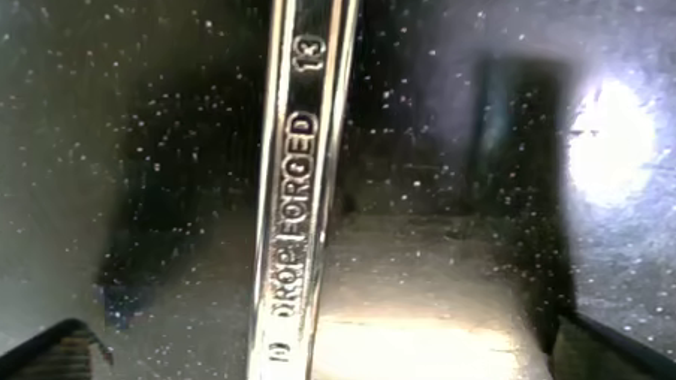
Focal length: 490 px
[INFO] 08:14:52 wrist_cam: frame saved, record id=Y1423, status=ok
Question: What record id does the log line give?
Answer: The record id is Y1423.

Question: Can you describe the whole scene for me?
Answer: A shiny metal tool with raised lettering on its shaft lies on a dark, glossy surface covered in pale specks. Bright light reflects off the surface at the right and near the bottom. Dark gripper tips show at the two lower corners.

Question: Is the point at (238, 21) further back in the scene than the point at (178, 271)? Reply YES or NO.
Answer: NO.

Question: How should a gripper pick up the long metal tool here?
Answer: Grip it firmly across its narrow shaft.

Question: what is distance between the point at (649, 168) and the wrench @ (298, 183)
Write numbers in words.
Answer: Six centimetres.

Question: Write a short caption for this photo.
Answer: Metal tool on a shiny dark surface

